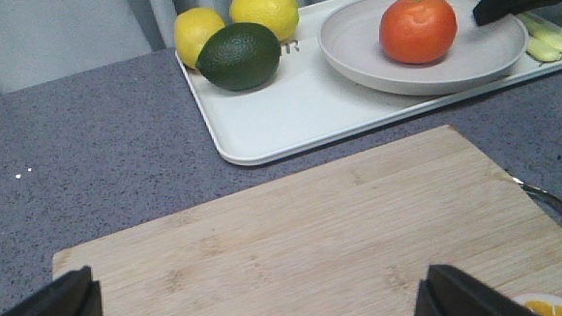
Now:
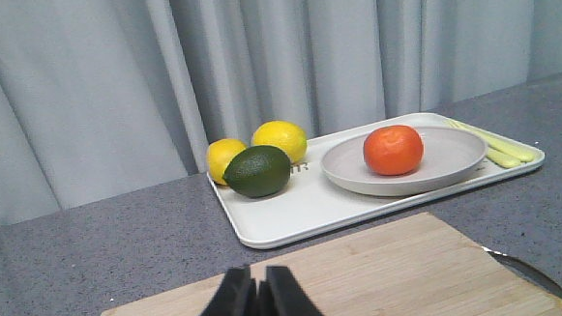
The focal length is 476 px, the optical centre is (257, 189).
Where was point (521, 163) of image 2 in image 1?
[561, 56]
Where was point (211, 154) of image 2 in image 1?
[180, 28]
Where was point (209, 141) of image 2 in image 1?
[177, 7]
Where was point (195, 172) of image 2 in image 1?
[161, 47]
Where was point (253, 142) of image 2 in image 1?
[232, 14]
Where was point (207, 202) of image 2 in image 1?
[177, 93]
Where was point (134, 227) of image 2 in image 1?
[90, 125]
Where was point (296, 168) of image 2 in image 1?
[285, 48]
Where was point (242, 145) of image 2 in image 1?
[219, 19]
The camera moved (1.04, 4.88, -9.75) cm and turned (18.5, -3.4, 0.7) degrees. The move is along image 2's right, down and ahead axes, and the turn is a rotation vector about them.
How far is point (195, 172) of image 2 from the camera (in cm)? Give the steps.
Match in image 1: (161, 47)
Lens distortion: small
Without the rotation = (161, 47) rotated by (-18.5, 3.4, -0.7) degrees = (193, 206)
Shift in y = 206 - 172 = 34 px
Pixels from centre = 206 - 189 = 17 px
Depth = (focal length * move down - pixels from centre * move ahead) / shift = (476 * 4.88 - 17 * (-9.75)) / 34 = (2322.88 - (-165.75)) / 34 = 2488.63 / 34 = 73.2 cm
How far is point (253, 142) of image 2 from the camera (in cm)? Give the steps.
Match in image 1: (232, 14)
Lens distortion: small
Without the rotation = (232, 14) rotated by (-18.5, 3.4, -0.7) degrees = (260, 175)
Shift in y = 175 - 142 = 33 px
Pixels from centre = 175 - 189 = -14 px
Depth = (focal length * move down - pixels from centre * move ahead) / shift = (476 * 4.88 - (-14) * (-9.75)) / 33 = (2322.88 - 136.5) / 33 = 2186.38 / 33 = 66.3 cm
